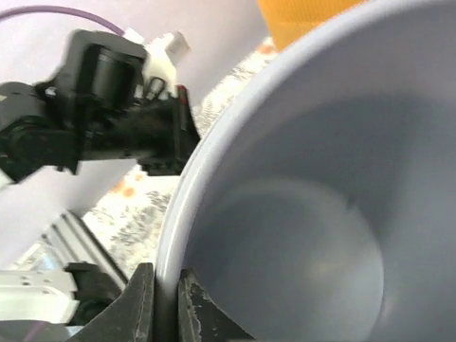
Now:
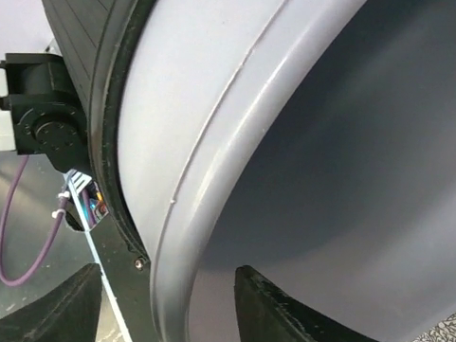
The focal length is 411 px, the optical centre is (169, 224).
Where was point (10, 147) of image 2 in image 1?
[65, 321]
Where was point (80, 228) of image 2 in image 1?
out of view
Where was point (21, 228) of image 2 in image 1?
out of view
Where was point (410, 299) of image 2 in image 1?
out of view
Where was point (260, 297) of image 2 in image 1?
on the gripper
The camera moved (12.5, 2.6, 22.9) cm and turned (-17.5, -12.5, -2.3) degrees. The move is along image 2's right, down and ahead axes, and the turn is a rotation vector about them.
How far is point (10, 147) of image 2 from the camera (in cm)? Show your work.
In image 1: (65, 321)
Lens distortion: small
With the camera's turn undone = (65, 321) rotated by (17.5, 12.5, 2.3) degrees = (158, 190)
Shift in x = 158 − 10 = 148 px
Pixels from centre = 158 − 169 = -11 px
Depth = (focal length × move right − pixels from centre × move ahead) / shift = (411 × 12.5 − (-11) × 22.9) / 148 = (5137.5 − (-251.9)) / 148 = 5389.4 / 148 = 36.4 cm
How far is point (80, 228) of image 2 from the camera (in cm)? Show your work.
In image 1: out of view, so can't triangulate
Depth by eye ≈ 48.6 cm
